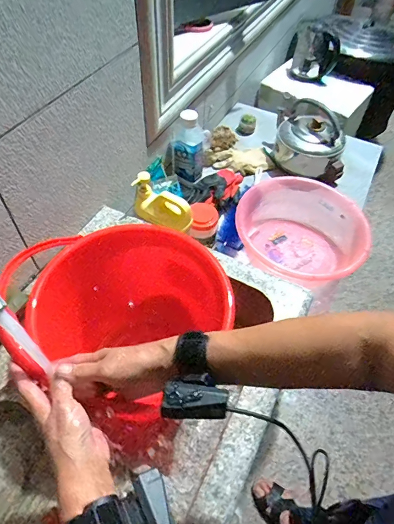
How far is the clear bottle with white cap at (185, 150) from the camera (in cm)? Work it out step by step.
Endpoints: (189, 109), (184, 180)
Physical size ≈ 21.4 cm
Apparent size = √((189 − 184)² + (180 − 109)²) = 71 px
Focal length ≈ 370 px
Depth = focal length × physical size / apparent size = 370 × 21.4 / 71 = 111.5 cm
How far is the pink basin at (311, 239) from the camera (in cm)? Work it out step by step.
Endpoints: (236, 230), (371, 230)
Physical size ≈ 36.6 cm
Apparent size = 371 − 236 = 135 px
Depth = focal length × physical size / apparent size = 370 × 36.6 / 135 = 100.3 cm
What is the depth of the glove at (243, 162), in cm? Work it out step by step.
Endpoints: (204, 162), (272, 162)
Physical size ≈ 23.4 cm
Apparent size = 272 − 204 = 68 px
Depth = focal length × physical size / apparent size = 370 × 23.4 / 68 = 127.3 cm
